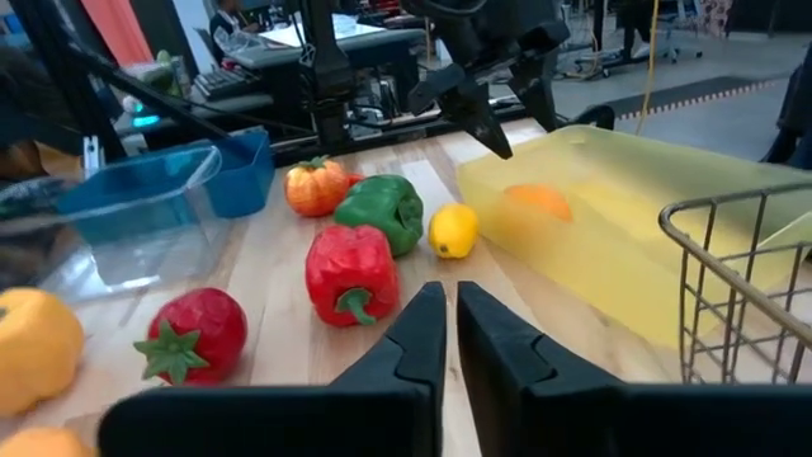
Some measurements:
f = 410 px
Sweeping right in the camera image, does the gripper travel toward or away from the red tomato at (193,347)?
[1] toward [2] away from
2
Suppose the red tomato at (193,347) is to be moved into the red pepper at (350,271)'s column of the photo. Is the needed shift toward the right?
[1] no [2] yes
2
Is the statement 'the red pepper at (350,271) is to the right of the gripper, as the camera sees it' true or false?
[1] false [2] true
1
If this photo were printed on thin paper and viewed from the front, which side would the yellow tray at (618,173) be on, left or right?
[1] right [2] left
1
